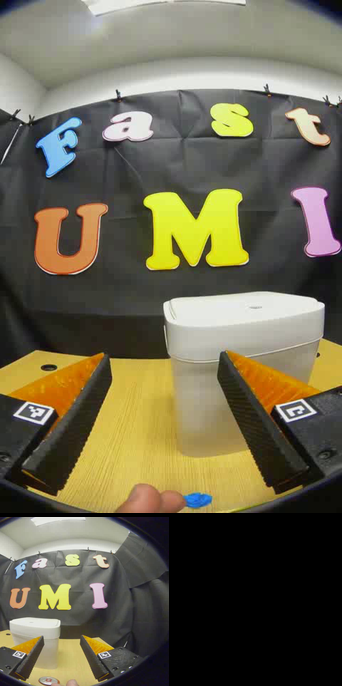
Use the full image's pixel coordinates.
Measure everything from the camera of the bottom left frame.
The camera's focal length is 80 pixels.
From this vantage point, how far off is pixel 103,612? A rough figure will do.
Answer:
75 centimetres.
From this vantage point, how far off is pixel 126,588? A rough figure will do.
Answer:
78 centimetres.
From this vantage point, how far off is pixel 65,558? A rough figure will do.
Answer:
86 centimetres.
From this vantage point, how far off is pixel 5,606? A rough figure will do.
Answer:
56 centimetres.
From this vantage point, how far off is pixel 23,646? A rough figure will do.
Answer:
7 centimetres.
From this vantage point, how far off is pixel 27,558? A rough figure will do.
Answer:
80 centimetres.
